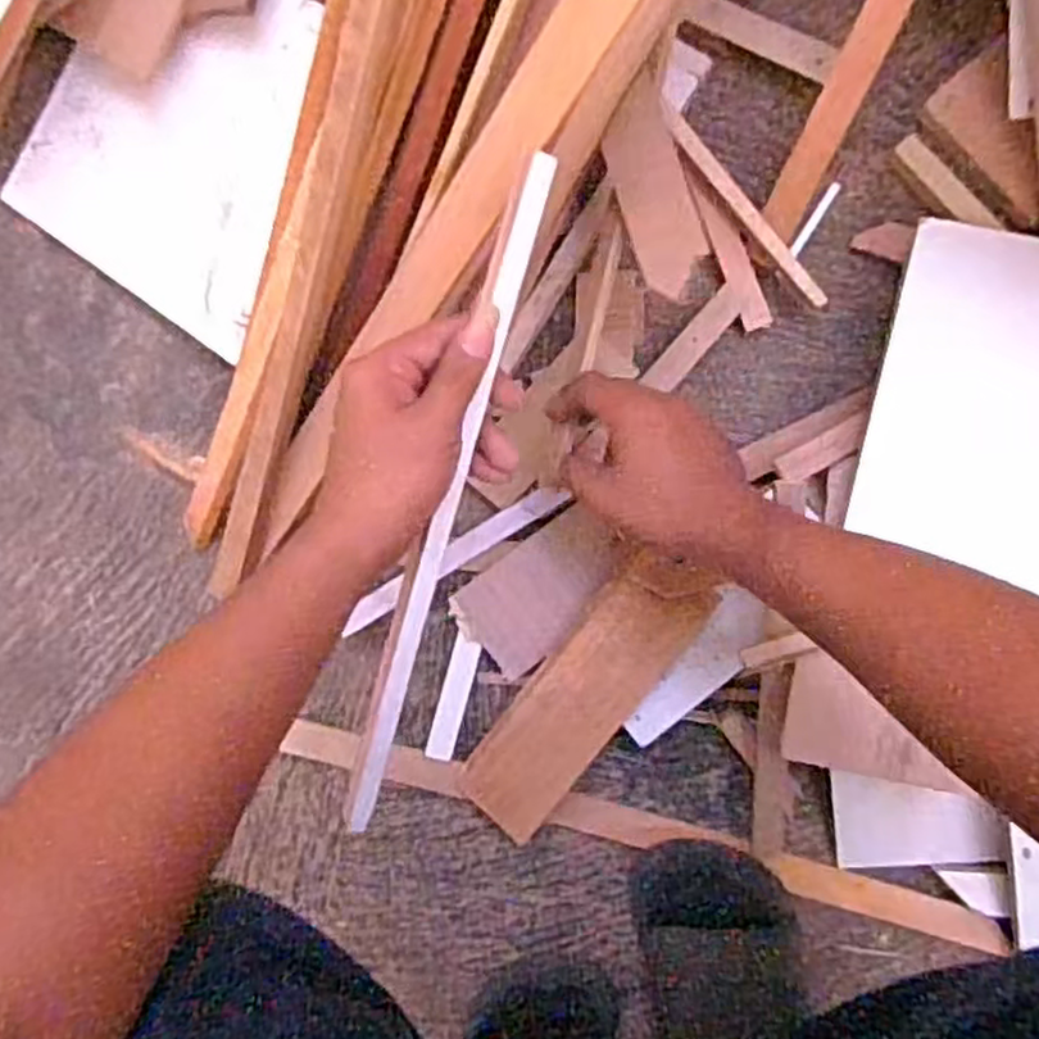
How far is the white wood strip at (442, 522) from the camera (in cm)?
49.1
